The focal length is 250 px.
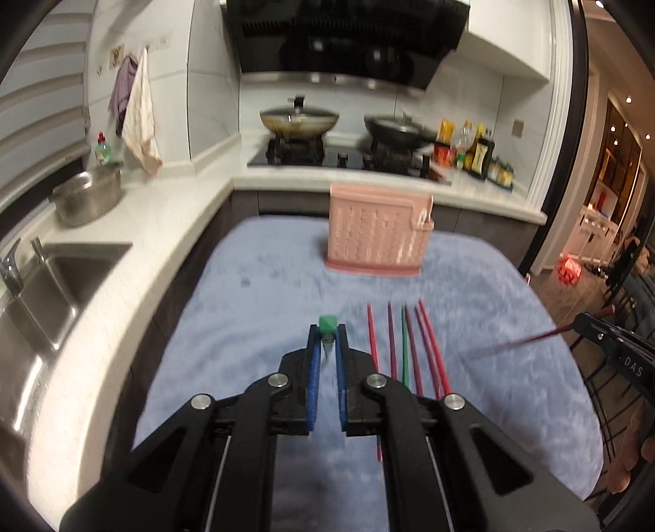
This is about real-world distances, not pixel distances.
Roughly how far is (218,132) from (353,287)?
876mm

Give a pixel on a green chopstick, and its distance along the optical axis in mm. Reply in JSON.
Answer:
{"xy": [328, 325], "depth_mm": 115}

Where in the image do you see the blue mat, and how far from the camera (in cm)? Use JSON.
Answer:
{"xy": [254, 327], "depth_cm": 34.9}

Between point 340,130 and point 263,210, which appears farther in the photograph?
point 340,130

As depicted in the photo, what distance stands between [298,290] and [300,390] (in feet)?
1.134

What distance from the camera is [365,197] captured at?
389 millimetres

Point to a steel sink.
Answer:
(49, 287)

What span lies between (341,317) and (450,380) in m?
0.189

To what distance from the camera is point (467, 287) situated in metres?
0.448

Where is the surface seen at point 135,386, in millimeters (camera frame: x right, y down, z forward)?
(-275, 173, 250)

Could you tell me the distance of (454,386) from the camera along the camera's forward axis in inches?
11.25

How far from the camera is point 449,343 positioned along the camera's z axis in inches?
13.53

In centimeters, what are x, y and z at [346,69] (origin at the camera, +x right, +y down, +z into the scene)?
(9.1, -90.9, 90.0)

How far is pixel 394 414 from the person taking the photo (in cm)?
6.2

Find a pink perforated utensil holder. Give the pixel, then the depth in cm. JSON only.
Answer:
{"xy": [379, 231], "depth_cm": 42.5}

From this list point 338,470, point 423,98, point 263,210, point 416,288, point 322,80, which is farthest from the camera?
point 423,98

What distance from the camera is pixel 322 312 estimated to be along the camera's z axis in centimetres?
38.4

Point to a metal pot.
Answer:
(88,197)

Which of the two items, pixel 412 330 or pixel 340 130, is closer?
pixel 412 330

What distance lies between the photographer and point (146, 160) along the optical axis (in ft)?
1.988

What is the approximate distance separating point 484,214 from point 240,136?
1.206 m

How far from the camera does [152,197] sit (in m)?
0.581
